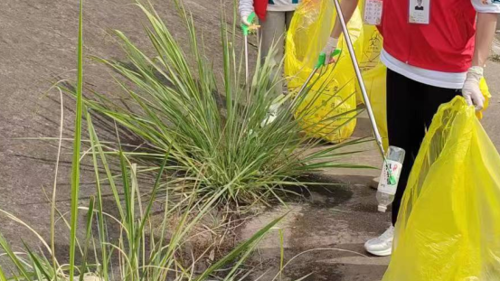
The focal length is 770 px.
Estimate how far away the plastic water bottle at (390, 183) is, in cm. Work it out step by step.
Edges: (397, 147), (380, 211)
Actual span: about 26.3 cm
Span in the image = sqrt((397 - 380)^2 + (211 - 147)^2) = 66 px
Distance from the camera = focal length * actual span / span in the image = 770 * 26.3 / 66 = 306.8 cm
